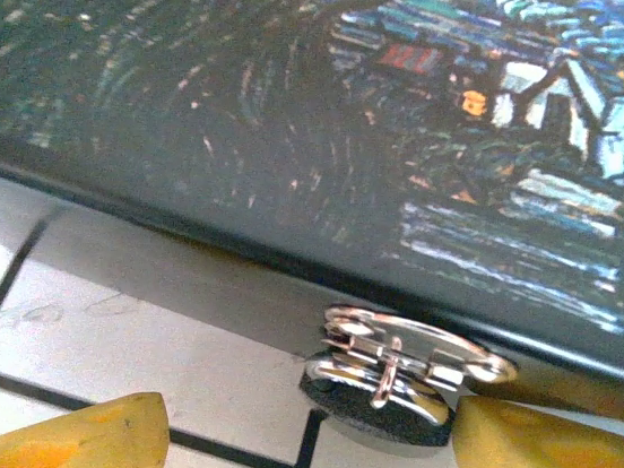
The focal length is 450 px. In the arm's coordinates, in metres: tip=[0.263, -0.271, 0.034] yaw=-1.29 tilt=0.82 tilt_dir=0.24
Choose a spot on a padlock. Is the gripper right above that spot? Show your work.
Padlock: at (388, 389)
Where the gripper would land: (304, 416)
Gap right in the picture ≈ 0.012 m
Gap up in the picture ≈ 0.004 m
Picture right, in the arm's axes = (cos(yaw), sin(yaw)) = (cos(-1.29), sin(-1.29)) = (0.277, -0.961)
Picture up, in the arm's axes = (-sin(yaw), cos(yaw)) = (0.961, 0.277)
Move = gap right * picture right + gap up * picture up = 0.012 * (0.277, -0.961) + 0.004 * (0.961, 0.277) = (0.007, -0.010) m
Goal = tip + move = (0.263, -0.271) + (0.007, -0.010) = (0.270, -0.281) m
Distance to move = sqrt(0.007^2 + (-0.010)^2) = 0.012 m
Lined up (within 0.02 m)? 0.012 < 0.02, so yes
